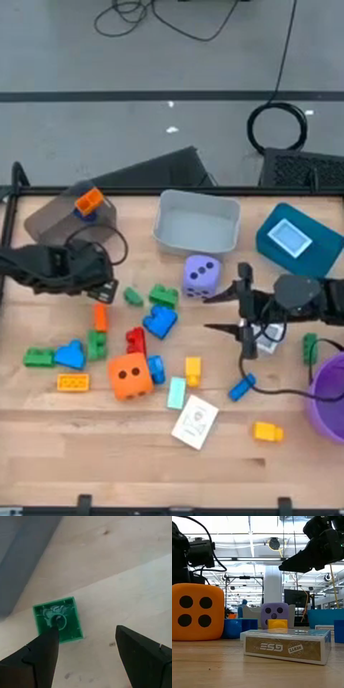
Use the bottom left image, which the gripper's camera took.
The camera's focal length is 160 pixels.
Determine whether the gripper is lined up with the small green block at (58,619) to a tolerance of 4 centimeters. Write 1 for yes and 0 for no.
1
